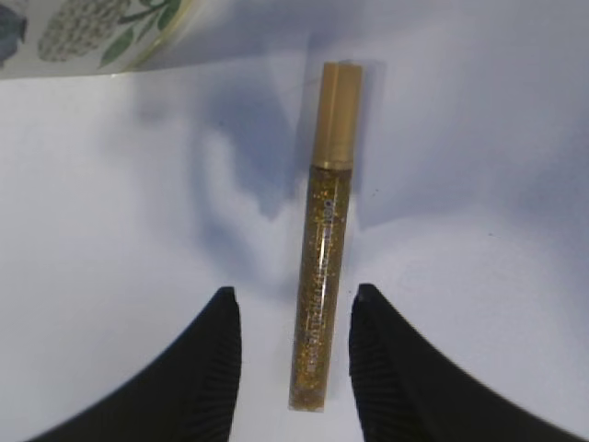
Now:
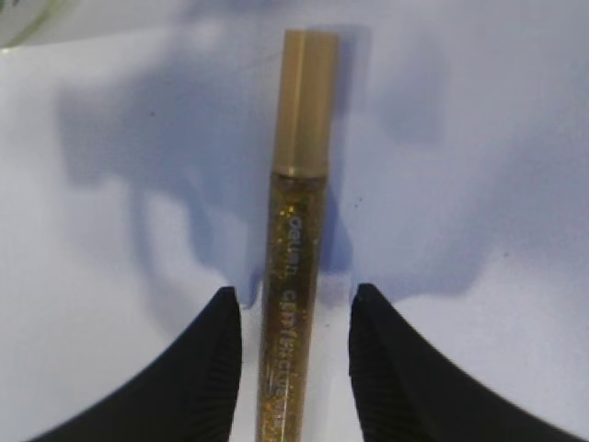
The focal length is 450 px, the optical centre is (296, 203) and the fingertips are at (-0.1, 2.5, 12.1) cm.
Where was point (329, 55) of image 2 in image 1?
[356, 81]
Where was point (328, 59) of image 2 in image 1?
[355, 83]
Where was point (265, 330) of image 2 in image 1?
[301, 290]
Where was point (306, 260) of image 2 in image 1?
[336, 233]
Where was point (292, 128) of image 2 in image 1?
[327, 133]
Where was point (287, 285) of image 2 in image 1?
[321, 254]
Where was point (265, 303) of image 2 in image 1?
[302, 266]
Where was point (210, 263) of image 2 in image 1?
[263, 236]
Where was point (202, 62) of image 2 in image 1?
[261, 84]
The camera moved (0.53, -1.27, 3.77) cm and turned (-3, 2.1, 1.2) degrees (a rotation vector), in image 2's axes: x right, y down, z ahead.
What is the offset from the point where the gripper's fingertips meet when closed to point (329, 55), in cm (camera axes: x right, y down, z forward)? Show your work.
Match in image 1: (356, 81)
Lens distortion: small
Corrected for the turn = (356, 81) rotated by (3, -2.1, -1.2) degrees = (337, 55)
Disparity in x = 337 - 329 = 8 px, too small to triangulate
Estimated depth ≈ 10.2 cm
Right of the camera = (x - centre x) × depth / focal length = (329 - 296) × 10.2 / 450 = 0.7 cm
Down from the camera = (y - centre y) × depth / focal length = (55 - 203) × 10.2 / 450 = -3.4 cm
Offset = (right, down, depth) - fingertips = (0.7, -3.4, 10.2) - (-0.1, 2.5, 12.1) = (0.8, -5.9, -1.9) cm
Would closing now pinch that exact spot? no
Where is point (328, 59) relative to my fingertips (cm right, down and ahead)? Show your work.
Match in image 1: (355, 83)
Lens distortion: small
Corrected for the turn = (355, 83) rotated by (3, -2.1, -1.2) degrees = (336, 57)
Disparity in x = 336 - 328 = 8 px, too small to triangulate
Estimated depth ≈ 10.2 cm
Right of the camera = (x - centre x) × depth / focal length = (328 - 296) × 10.2 / 450 = 0.7 cm
Down from the camera = (y - centre y) × depth / focal length = (59 - 203) × 10.2 / 450 = -3.3 cm
Offset = (right, down, depth) - fingertips = (0.7, -3.3, 10.2) - (-0.1, 2.5, 12.1) = (0.8, -5.8, -1.9) cm
Would closing now pinch that exact spot? no
